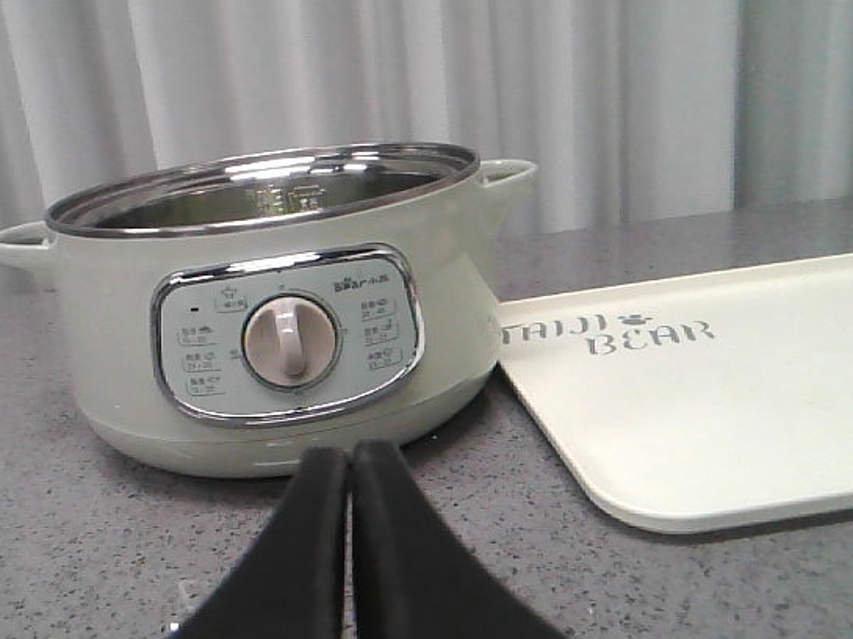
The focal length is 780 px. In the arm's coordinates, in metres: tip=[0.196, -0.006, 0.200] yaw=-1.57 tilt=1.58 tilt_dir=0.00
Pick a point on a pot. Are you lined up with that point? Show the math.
Pot: pixel (265, 306)
Spot straight below the gripper: below the picture
Gap right in the picture ≈ -0.034 m
Gap up in the picture ≈ 0.197 m
Picture right, in the arm's axes = (cos(yaw), sin(yaw)) = (cos(-1.57), sin(-1.57)) = (0.001, -1.000)
Picture up, in the arm's axes = (-sin(yaw), cos(yaw)) = (1.000, 0.001)
Move = gap right × picture right + gap up × picture up = -0.034 × (0.001, -1.000) + 0.197 × (1.000, 0.001) = (0.197, 0.034) m
New position = tip + move = (0.196, -0.006) + (0.197, 0.034) = (0.393, 0.028) m
Distance to move = √(0.197² + 0.034²) = 0.200 m
Lined up (within 0.02 m)? 0.200 ≥ 0.02, so no
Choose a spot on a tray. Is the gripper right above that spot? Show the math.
Tray: pixel (697, 400)
Spot straight below the gripper: below the picture
Gap right in the picture ≈ 0.167 m
Gap up in the picture ≈ 0.245 m
Picture right, in the arm's axes = (cos(yaw), sin(yaw)) = (cos(-1.57), sin(-1.57)) = (0.001, -1.000)
Picture up, in the arm's axes = (-sin(yaw), cos(yaw)) = (1.000, 0.001)
Move = gap right × picture right + gap up × picture up = 0.167 × (0.001, -1.000) + 0.245 × (1.000, 0.001) = (0.245, -0.167) m
New position = tip + move = (0.196, -0.006) + (0.245, -0.167) = (0.441, -0.173) m
Distance to move = √(0.245² + (-0.167)²) = 0.297 m
Lined up (within 0.02 m)? 0.297 ≥ 0.02, so no
